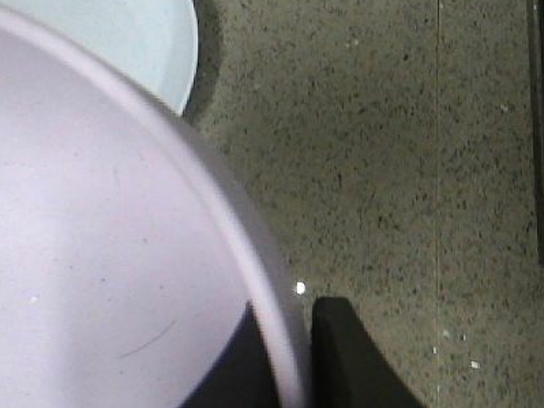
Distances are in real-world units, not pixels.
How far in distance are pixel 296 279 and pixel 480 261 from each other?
99 millimetres

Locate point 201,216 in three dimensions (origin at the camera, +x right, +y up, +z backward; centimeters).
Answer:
(-1.5, -0.3, -14.7)

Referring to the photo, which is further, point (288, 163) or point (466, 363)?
point (288, 163)

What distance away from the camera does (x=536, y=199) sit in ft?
1.186

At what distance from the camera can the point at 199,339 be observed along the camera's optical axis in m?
0.153

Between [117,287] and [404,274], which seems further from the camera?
[404,274]

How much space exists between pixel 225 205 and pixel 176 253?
0.194ft

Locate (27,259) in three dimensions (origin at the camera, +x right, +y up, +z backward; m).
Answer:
(-0.056, -0.013, -0.160)

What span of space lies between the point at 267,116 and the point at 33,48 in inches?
10.80

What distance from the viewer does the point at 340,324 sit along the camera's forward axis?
0.343 ft

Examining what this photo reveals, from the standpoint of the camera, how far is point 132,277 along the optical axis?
0.511 feet

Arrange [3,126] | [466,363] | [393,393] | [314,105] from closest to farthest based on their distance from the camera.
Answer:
[393,393] → [3,126] → [466,363] → [314,105]

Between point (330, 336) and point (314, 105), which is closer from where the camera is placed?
point (330, 336)

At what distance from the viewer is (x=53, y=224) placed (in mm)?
157

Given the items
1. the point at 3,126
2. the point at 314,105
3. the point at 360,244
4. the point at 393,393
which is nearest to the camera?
the point at 393,393

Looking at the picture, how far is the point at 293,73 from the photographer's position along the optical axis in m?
0.409

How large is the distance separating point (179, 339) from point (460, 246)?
240 mm

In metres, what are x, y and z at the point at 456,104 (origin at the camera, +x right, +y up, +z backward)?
(0.108, 0.058, -0.389)

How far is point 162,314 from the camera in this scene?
0.155 m

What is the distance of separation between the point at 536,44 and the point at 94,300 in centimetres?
32.6

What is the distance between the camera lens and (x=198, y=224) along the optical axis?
0.485 ft

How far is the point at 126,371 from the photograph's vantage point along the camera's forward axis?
0.158m
